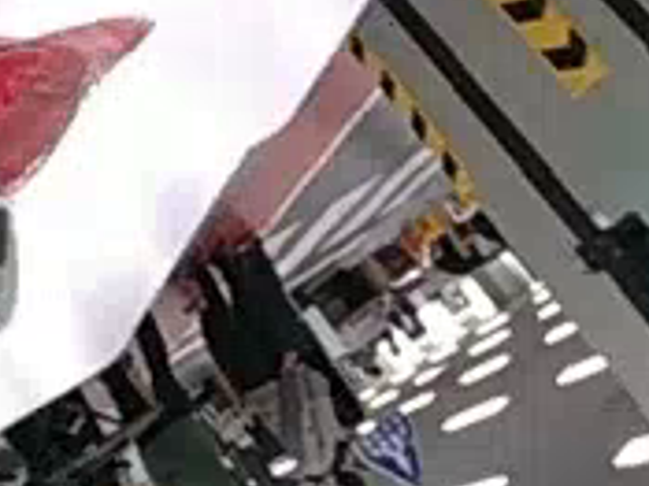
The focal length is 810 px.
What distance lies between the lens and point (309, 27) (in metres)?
0.65

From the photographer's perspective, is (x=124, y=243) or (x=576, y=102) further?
(x=576, y=102)

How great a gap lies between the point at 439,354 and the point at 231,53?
33.615ft

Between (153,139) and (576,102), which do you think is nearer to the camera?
(153,139)

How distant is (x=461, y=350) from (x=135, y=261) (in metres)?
10.26

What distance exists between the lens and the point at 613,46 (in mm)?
2568

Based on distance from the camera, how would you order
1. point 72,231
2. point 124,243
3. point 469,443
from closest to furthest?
point 72,231 → point 124,243 → point 469,443

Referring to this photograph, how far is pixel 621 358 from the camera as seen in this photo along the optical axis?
8.846 ft

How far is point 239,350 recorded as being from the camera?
4.90 m

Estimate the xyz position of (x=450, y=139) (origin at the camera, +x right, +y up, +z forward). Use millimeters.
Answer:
(429, 366, 2853)

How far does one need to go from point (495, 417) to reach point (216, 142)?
26.353ft

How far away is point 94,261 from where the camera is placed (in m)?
0.80

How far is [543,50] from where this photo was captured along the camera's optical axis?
8.174 feet

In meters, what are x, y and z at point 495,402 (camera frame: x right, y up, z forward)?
(1.735, -1.643, 8.714)

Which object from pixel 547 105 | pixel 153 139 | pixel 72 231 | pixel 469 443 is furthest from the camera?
pixel 469 443

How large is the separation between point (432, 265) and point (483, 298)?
71.51 inches

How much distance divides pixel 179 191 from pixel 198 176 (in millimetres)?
26

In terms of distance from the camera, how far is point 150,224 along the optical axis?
2.646 feet

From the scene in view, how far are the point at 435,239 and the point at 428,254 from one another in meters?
0.18

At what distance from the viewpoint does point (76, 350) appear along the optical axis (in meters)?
1.05

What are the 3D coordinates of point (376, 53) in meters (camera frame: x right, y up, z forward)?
(0.181, 0.688, 2.919)

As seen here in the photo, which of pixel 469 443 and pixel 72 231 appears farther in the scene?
pixel 469 443

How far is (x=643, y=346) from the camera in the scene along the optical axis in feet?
8.64
